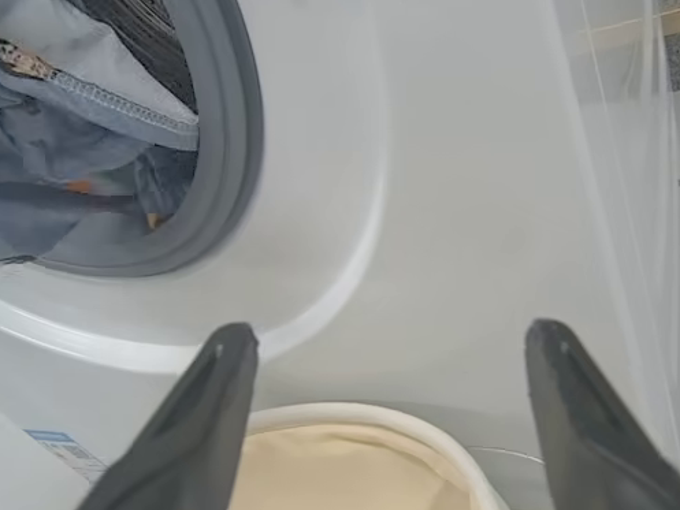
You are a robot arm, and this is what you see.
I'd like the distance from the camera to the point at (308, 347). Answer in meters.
About 0.428 meters.
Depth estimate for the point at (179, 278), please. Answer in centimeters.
Roughly 46.2 centimeters.
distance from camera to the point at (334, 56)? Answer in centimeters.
Around 29.2 centimeters.
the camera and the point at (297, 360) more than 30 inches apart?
no
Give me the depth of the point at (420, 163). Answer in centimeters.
Somewhere near 29.5 centimeters.
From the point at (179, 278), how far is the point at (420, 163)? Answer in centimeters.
Close to 22.6 centimeters.
